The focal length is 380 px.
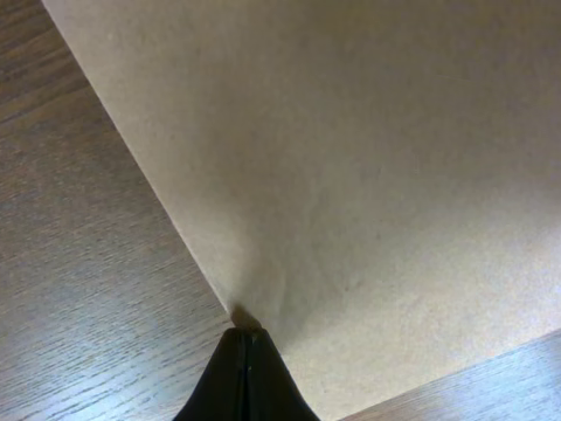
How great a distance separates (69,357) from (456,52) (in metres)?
0.254

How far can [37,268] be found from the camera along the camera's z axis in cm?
18.7

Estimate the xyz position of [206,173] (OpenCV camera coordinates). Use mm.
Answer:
(-35, -17, 175)

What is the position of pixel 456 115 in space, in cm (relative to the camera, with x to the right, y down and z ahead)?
(8.2, -4.5, 18.3)

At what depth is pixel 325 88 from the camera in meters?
0.172

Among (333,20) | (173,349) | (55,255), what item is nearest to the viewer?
(333,20)

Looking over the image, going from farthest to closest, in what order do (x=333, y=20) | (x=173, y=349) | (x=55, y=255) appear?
(x=173, y=349) > (x=55, y=255) > (x=333, y=20)

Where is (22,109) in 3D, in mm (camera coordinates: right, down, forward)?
(-116, -46, 162)

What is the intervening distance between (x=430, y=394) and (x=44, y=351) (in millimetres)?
240

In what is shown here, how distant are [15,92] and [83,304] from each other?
0.363 feet

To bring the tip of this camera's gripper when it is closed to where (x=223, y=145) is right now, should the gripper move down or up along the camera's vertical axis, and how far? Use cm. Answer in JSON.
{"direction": "up", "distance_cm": 6.4}

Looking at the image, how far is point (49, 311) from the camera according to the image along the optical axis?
196mm

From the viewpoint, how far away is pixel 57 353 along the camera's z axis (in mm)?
205

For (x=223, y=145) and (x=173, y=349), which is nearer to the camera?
(x=223, y=145)

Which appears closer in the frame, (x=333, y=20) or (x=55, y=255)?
(x=333, y=20)

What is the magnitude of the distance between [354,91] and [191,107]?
0.074 meters

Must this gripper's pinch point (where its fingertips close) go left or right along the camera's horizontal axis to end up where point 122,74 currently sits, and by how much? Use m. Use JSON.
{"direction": "left", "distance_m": 0.061}

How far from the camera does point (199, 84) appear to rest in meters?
0.162

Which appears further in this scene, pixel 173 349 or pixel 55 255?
pixel 173 349

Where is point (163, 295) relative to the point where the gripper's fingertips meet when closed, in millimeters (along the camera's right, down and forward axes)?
(-56, 12, 107)

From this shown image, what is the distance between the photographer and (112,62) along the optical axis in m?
0.158

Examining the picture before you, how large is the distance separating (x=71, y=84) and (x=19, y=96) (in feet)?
0.080

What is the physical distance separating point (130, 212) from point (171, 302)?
0.181 feet

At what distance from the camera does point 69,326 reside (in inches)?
7.90

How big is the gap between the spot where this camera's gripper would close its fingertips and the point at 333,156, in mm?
109

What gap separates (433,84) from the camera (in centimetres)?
17.8

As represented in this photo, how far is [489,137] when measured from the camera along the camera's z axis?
18.8 centimetres
